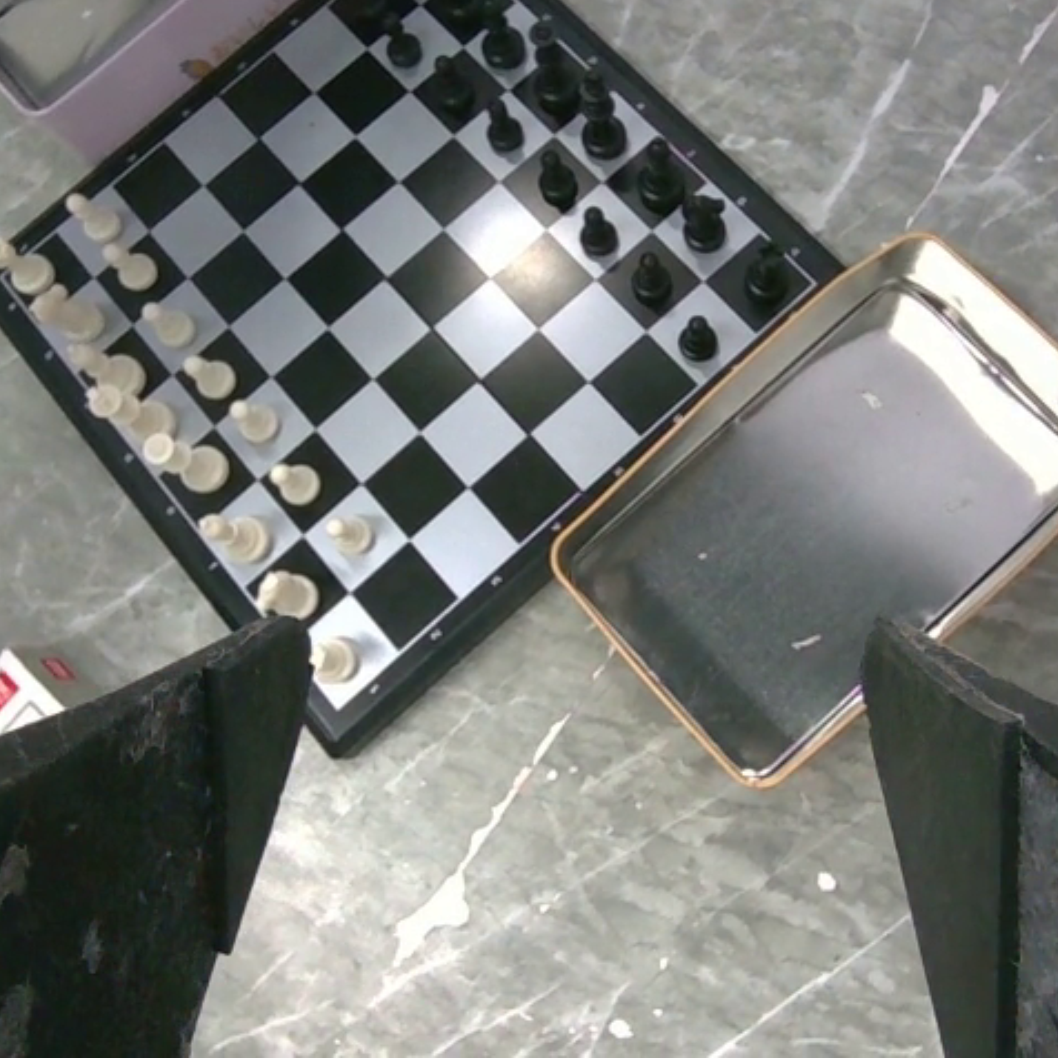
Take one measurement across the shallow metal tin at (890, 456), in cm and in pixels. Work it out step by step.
Actual span ~ 19.6 cm
Endpoints: (645, 681), (1035, 324)
Apparent span = sqrt((1035 - 645)**2 + (681 - 324)**2) = 529 px
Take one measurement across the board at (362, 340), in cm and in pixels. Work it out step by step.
Actual span ~ 28.2 cm
Endpoints: (150, 523), (655, 91)
Apparent span = sqrt((655 - 150)**2 + (523 - 91)**2) = 665 px
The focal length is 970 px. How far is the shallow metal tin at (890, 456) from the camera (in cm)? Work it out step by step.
Depth = focal length * actual span / apparent span = 970 * 19.6 / 529 = 35.9 cm
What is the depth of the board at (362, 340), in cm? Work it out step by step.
Depth = focal length * actual span / apparent span = 970 * 28.2 / 665 = 41.1 cm
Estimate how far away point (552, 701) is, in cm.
38.5
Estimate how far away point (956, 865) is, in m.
0.108
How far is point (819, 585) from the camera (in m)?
0.381
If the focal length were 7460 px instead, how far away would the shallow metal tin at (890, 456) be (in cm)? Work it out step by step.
Depth = focal length * actual span / apparent span = 7460 * 19.6 / 529 = 276.4 cm
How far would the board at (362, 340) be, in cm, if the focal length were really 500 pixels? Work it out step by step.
Depth = focal length * actual span / apparent span = 500 * 28.2 / 665 = 21.2 cm
